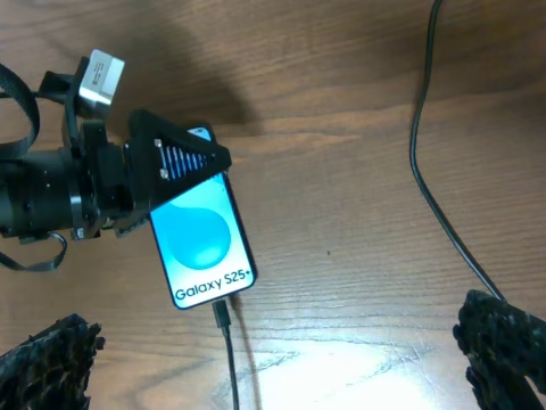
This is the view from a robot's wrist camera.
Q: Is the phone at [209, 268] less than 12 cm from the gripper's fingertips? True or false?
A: false
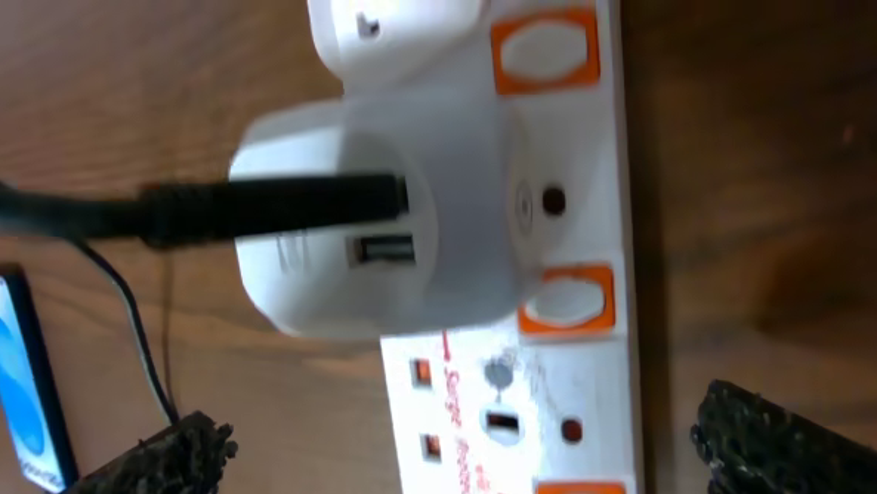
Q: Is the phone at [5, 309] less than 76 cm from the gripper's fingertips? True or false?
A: true
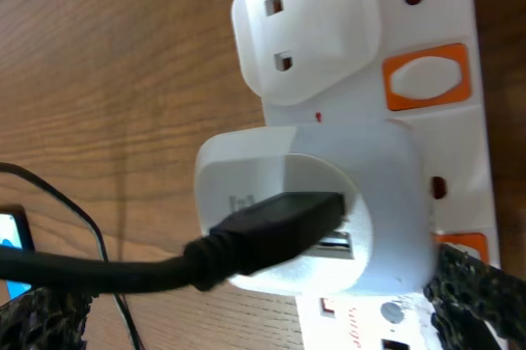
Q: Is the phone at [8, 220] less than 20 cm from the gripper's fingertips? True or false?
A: false
